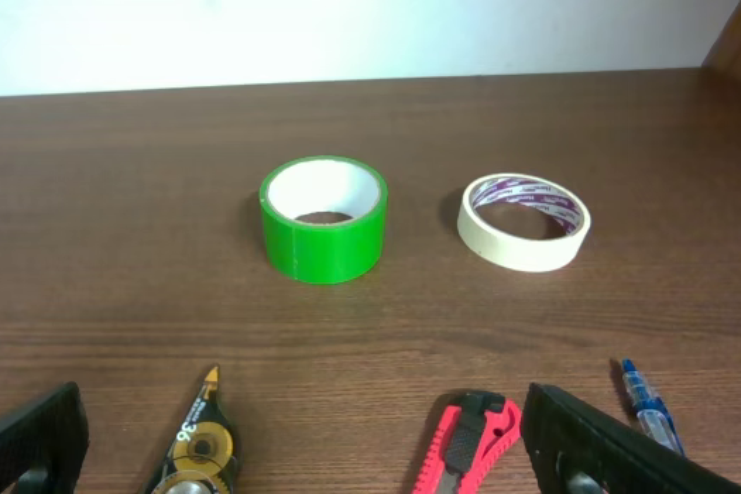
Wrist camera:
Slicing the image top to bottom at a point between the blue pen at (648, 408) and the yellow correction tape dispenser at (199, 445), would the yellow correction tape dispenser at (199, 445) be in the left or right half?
Left

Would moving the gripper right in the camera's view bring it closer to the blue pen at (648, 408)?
Yes

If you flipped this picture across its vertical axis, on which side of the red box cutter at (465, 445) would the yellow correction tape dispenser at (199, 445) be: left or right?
Right

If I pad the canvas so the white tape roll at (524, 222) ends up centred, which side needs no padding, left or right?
Left

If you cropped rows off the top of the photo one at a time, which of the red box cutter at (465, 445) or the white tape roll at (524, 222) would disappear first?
The white tape roll

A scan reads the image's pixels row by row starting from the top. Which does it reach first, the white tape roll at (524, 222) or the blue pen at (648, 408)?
The white tape roll

